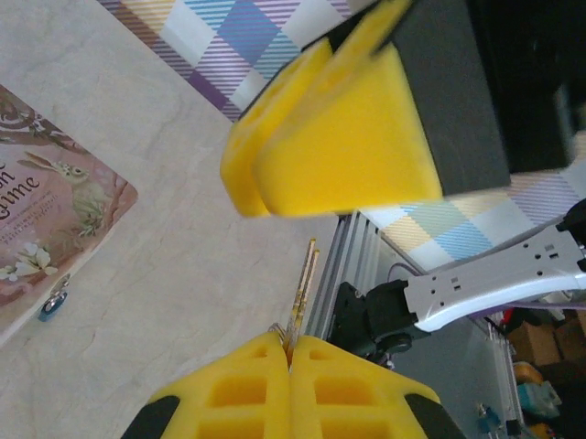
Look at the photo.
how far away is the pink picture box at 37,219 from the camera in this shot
29.9 centimetres
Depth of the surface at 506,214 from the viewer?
71.6 centimetres
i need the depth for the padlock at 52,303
29.8 centimetres
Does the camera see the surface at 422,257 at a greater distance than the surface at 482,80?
yes
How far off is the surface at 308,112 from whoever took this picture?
7.8 centimetres
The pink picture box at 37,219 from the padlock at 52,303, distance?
7.1 centimetres
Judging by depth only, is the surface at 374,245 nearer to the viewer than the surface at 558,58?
no
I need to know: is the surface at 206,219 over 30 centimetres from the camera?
yes
